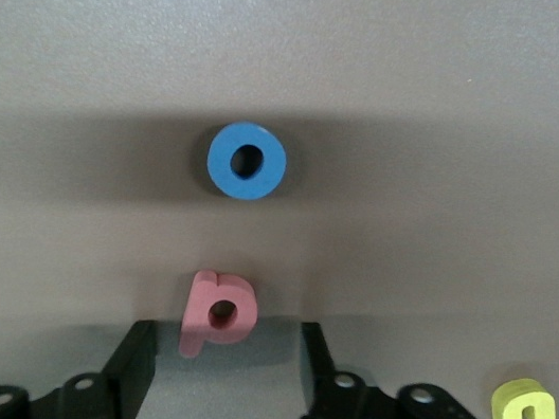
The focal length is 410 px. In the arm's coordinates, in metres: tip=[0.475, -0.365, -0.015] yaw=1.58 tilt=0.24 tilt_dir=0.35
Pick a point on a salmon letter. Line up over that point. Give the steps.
Salmon letter: at (218, 311)
Going straight down, the gripper lands at: (226, 342)
Gap right in the picture: about -0.003 m
Gap up in the picture: about 0.017 m
Picture right, in the arm's axes = (cos(yaw), sin(yaw)) = (cos(1.58), sin(1.58)) = (-0.009, 1.000)
Picture up, in the arm's axes = (-sin(yaw), cos(yaw)) = (-1.000, -0.009)
Move = gap right * picture right + gap up * picture up = -0.003 * (-0.009, 1.000) + 0.017 * (-1.000, -0.009) = (-0.017, -0.003) m
Goal = tip + move = (0.475, -0.365) + (-0.017, -0.003) = (0.458, -0.368) m
Length of the move = sqrt((-0.017)^2 + (-0.003)^2) = 0.017 m
Lined up to begin with (within 0.02 m)? 0.017 < 0.02, so yes
